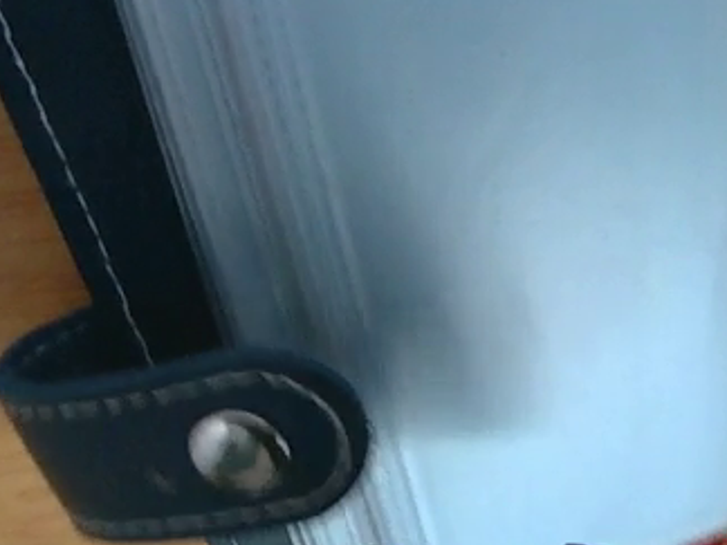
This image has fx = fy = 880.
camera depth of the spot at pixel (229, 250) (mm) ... 98
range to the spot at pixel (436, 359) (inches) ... 4
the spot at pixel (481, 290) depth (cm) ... 10
